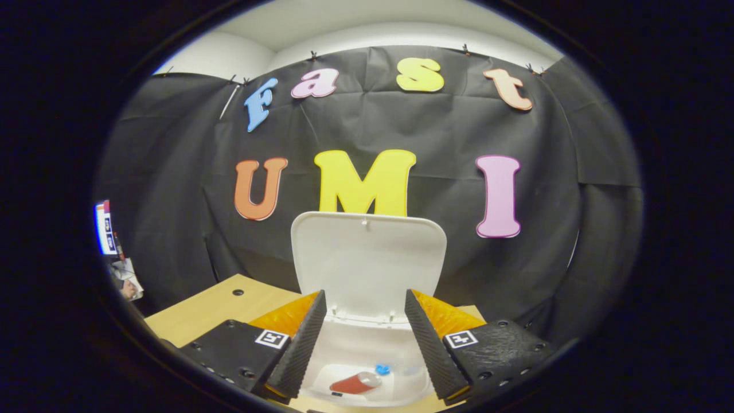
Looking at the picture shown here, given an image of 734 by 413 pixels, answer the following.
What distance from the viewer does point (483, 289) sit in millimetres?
548

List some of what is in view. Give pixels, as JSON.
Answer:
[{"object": "open bin", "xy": [367, 366]}]

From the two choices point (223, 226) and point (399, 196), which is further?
point (223, 226)

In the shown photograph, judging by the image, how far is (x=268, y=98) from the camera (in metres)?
0.648

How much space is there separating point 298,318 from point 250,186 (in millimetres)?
793

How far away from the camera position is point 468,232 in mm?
533

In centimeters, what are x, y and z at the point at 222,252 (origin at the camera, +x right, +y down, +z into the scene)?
(-82.0, 25.6, 75.3)

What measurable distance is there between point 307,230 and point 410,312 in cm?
15.4

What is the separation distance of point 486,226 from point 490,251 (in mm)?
106

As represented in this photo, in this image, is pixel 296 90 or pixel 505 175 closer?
pixel 505 175

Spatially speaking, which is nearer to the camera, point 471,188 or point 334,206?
point 471,188

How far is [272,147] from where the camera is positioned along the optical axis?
0.662 metres

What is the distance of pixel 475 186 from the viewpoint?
51.3 cm

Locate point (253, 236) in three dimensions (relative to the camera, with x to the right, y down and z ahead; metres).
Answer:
(-0.518, 0.121, 0.696)

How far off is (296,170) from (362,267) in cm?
57.4

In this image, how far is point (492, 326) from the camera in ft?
0.206

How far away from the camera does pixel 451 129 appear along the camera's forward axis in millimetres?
522

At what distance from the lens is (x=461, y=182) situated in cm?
52.9
